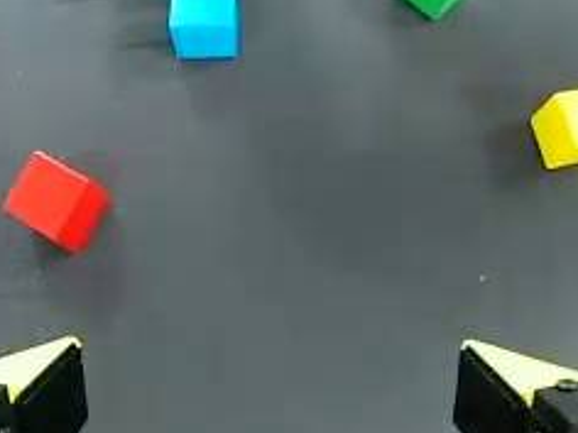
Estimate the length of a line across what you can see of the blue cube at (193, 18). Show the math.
Real size ~ 3.1 cm
Opposite edges: (170, 18), (236, 18)
Size in the image = 236 - 170 = 66 px
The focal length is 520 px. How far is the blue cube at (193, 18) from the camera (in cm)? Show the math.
Distance from the camera = focal length * real size / size in the image = 520 * 3.1 / 66 = 24.4 cm
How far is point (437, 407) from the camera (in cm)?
20.1
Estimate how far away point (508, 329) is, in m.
0.213
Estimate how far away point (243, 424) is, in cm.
19.9
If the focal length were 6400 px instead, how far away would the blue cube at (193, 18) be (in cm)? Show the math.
Distance from the camera = focal length * real size / size in the image = 6400 * 3.1 / 66 = 300.6 cm
